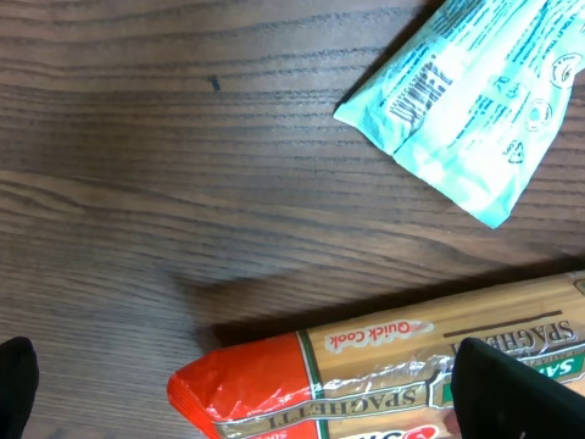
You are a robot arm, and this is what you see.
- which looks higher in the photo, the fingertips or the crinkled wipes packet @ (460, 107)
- In the photo, the crinkled wipes packet @ (460, 107) appears higher than the fingertips.
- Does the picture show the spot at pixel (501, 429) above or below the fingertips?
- The spot at pixel (501, 429) appears below the fingertips in the picture.
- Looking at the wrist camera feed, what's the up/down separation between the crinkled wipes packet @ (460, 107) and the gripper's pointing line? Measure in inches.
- A correction of 1.7 inches up.
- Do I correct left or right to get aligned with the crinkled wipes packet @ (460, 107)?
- Right, judging by the image.
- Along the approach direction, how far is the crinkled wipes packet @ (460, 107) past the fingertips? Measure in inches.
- Roughly 3.6 inches ahead of the tips.
